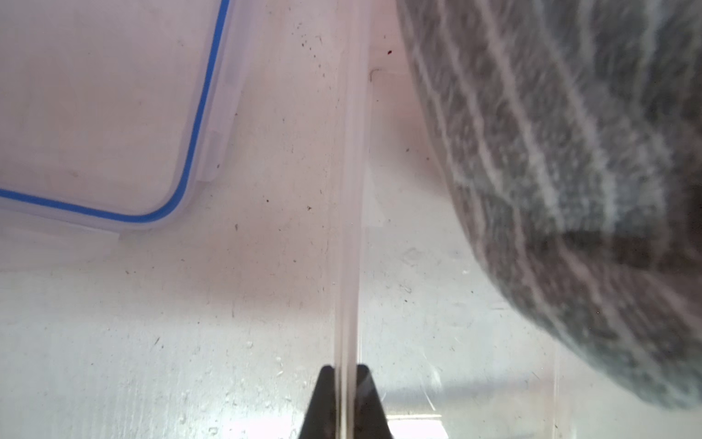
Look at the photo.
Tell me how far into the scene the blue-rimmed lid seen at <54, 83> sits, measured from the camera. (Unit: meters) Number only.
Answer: 0.127
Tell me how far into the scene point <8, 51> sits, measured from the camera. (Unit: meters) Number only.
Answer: 0.123
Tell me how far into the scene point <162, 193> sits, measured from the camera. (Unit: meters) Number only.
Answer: 0.137
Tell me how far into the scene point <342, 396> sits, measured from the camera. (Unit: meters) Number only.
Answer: 0.094
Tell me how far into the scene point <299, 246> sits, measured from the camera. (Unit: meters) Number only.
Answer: 0.154
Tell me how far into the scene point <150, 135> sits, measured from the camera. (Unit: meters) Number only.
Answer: 0.136
